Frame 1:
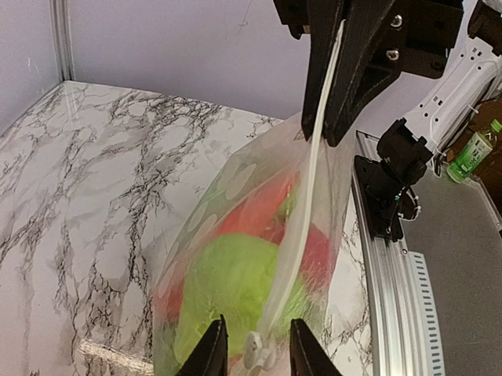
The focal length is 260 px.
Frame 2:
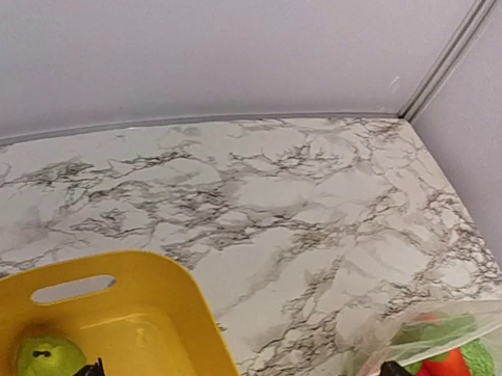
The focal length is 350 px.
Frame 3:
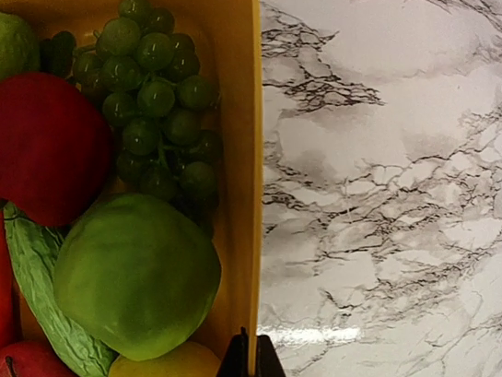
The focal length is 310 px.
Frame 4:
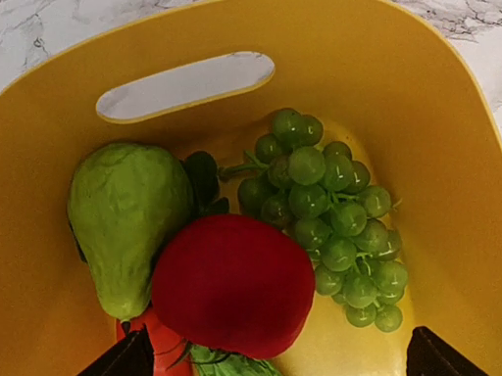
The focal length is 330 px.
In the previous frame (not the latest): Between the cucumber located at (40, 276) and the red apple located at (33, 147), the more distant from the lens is the cucumber.
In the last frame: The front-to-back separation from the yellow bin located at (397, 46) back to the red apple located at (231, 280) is 2.1 cm.
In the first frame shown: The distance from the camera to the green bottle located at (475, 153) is 52.1 cm.
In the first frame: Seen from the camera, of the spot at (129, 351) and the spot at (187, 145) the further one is the spot at (187, 145).
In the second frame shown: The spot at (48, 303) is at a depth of 27.2 cm.
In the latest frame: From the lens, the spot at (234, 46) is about 12.0 cm away.
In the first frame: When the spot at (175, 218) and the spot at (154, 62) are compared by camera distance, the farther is the spot at (154, 62).
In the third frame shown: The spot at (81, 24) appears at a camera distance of 15.7 cm.
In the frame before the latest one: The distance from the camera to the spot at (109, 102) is 14.1 cm.
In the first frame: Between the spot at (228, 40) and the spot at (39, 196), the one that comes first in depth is the spot at (39, 196).
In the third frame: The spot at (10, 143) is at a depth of 10.1 cm.
